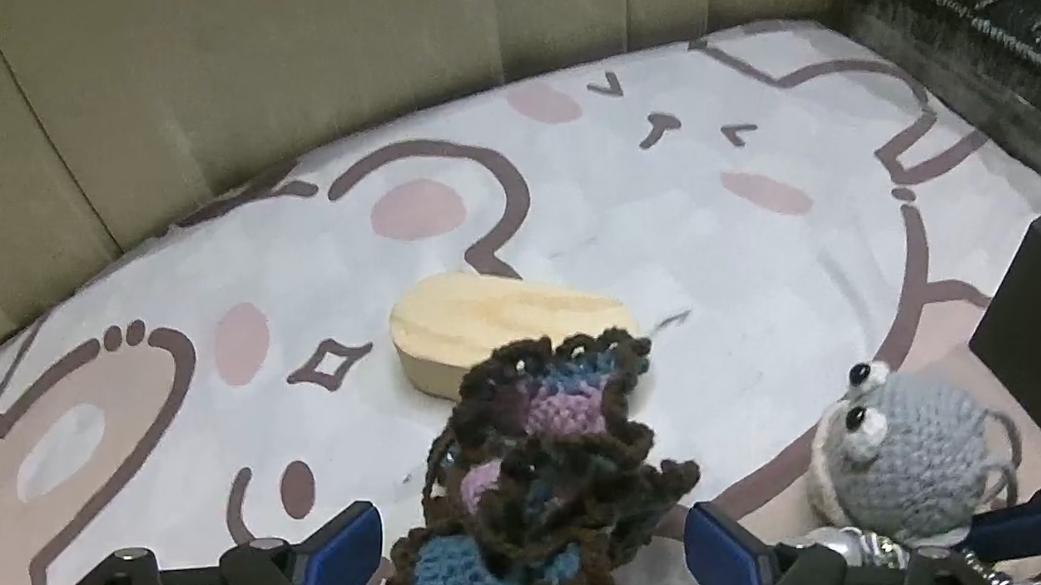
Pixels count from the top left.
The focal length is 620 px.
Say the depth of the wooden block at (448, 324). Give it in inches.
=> 8.6 inches
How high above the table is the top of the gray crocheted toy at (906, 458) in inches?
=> 2.2 inches
